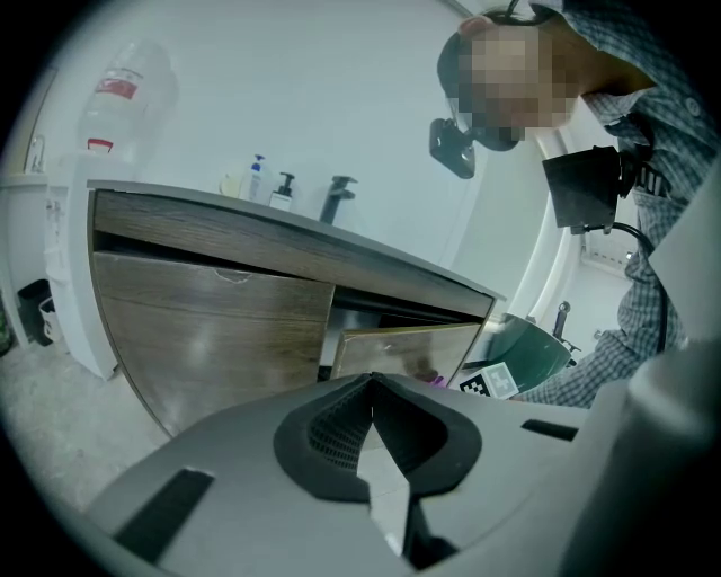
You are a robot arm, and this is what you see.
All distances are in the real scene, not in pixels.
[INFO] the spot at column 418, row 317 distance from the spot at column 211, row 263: 32 centimetres
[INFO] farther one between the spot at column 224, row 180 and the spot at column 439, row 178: the spot at column 439, row 178
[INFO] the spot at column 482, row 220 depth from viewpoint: 101 centimetres
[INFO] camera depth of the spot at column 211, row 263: 16 centimetres
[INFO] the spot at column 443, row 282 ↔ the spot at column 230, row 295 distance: 31 centimetres
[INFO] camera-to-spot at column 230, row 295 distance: 17 centimetres
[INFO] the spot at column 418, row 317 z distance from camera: 30 centimetres
